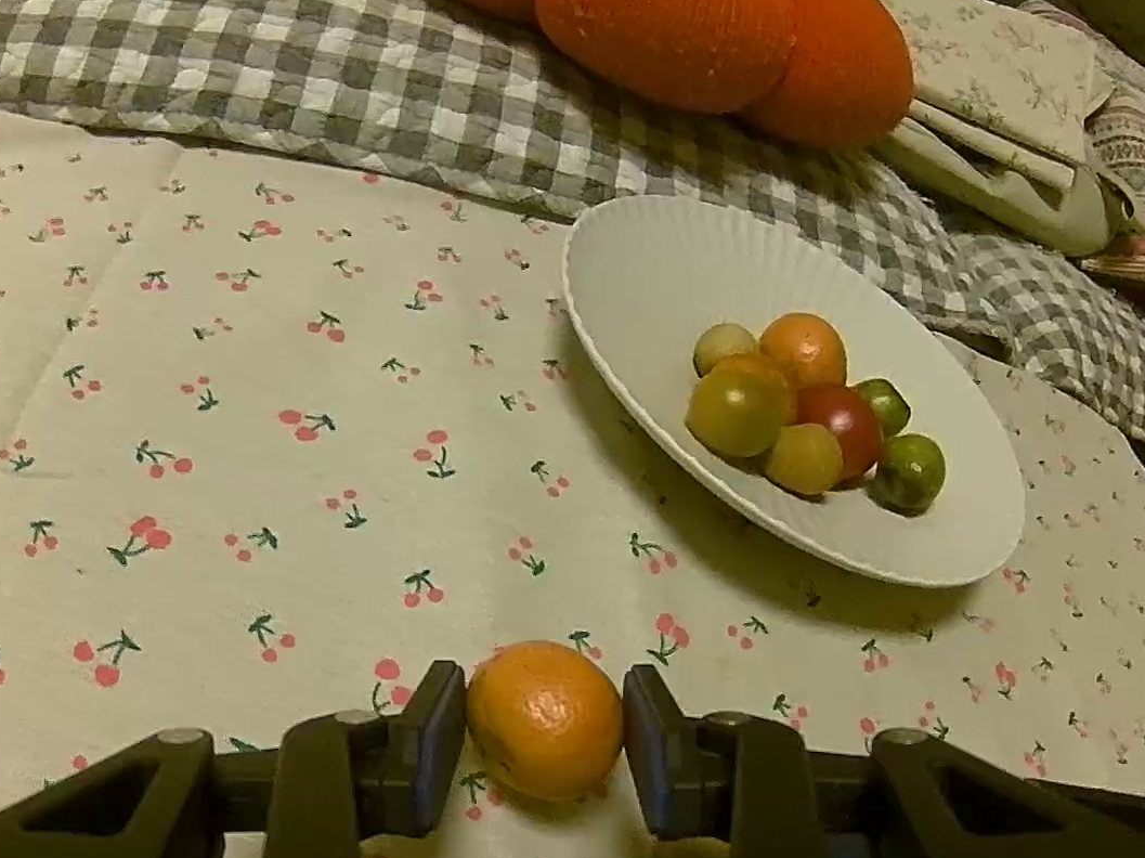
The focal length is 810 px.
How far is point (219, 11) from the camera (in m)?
0.305
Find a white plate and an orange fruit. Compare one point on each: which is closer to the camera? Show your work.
White plate: pixel (649, 270), depth: about 32.1 cm
Orange fruit: pixel (541, 710), depth: about 14.7 cm
Depths: 14.7 < 32.1
Closer: orange fruit
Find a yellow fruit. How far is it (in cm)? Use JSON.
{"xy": [727, 338], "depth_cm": 30.5}
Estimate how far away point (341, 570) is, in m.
0.209
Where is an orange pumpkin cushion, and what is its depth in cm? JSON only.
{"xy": [697, 10], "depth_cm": 32.2}
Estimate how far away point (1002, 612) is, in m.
0.298
